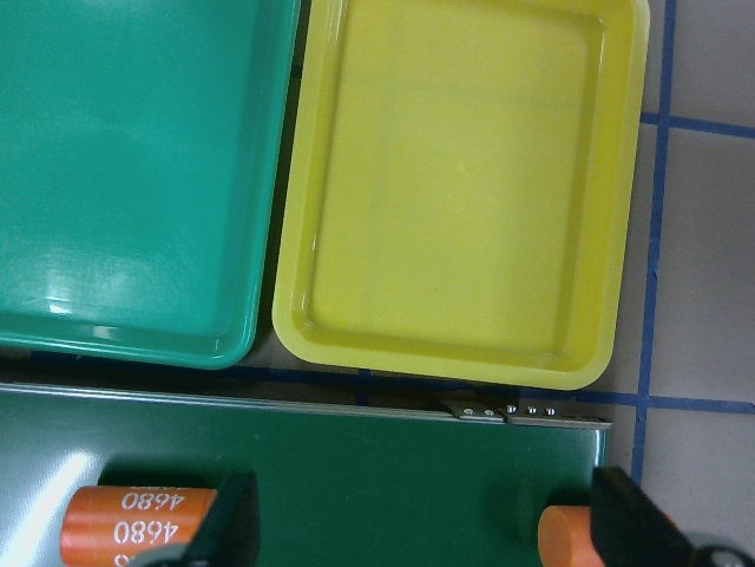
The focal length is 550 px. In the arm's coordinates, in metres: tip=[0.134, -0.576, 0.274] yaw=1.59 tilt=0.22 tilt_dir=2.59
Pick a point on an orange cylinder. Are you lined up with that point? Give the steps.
Orange cylinder: at (111, 522)
Going straight down, the gripper lands at: (355, 382)
Gap right in the picture ≈ -0.155 m
Gap up in the picture ≈ -0.072 m
Picture right, in the arm's axes = (cos(yaw), sin(yaw)) = (cos(1.59), sin(1.59)) = (-0.019, 1.000)
Picture up, in the arm's axes = (-sin(yaw), cos(yaw)) = (-1.000, -0.019)
Move = gap right · picture right + gap up · picture up = -0.155 · (-0.019, 1.000) + (-0.072) · (-1.000, -0.019) = (0.075, -0.154) m
Target = tip + move = (0.134, -0.576) + (0.075, -0.154) = (0.209, -0.730) m
Distance to move = √(0.075² + (-0.154)²) = 0.171 m
Lined up (within 0.02 m)? 0.171 ≥ 0.02, so no
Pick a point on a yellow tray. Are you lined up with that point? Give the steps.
Yellow tray: at (460, 186)
Going straight down, the gripper lands at: (355, 382)
Gap right in the picture ≈ 0.086 m
Gap up in the picture ≈ 0.154 m
Picture right, in the arm's axes = (cos(yaw), sin(yaw)) = (cos(1.59), sin(1.59)) = (-0.019, 1.000)
Picture up, in the arm's axes = (-sin(yaw), cos(yaw)) = (-1.000, -0.019)
Move = gap right · picture right + gap up · picture up = 0.086 · (-0.019, 1.000) + 0.154 · (-1.000, -0.019) = (-0.156, 0.083) m
Target = tip + move = (0.134, -0.576) + (-0.156, 0.083) = (-0.022, -0.493) m
Distance to move = √((-0.156)² + 0.083²) = 0.177 m
Lined up (within 0.02 m)? 0.177 ≥ 0.02, so no
